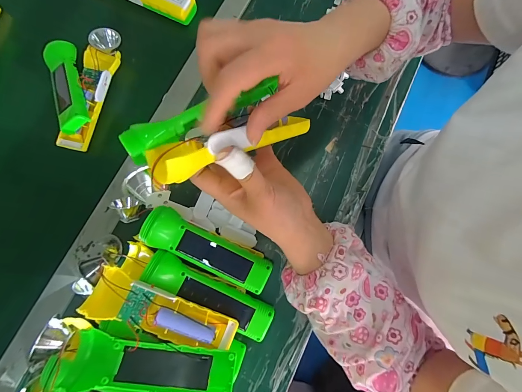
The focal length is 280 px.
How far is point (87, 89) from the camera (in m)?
0.386
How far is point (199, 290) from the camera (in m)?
0.318
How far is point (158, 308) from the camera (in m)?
0.288
